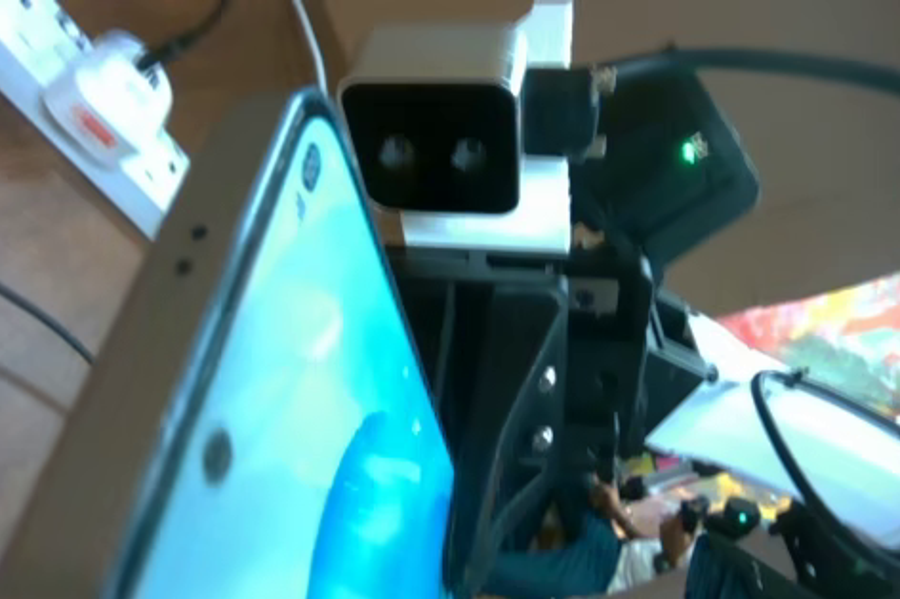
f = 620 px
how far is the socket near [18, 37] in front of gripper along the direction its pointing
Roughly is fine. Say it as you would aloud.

Ten inches.

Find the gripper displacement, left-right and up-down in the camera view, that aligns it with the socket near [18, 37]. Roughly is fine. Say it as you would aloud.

Nine inches left, then three inches up.

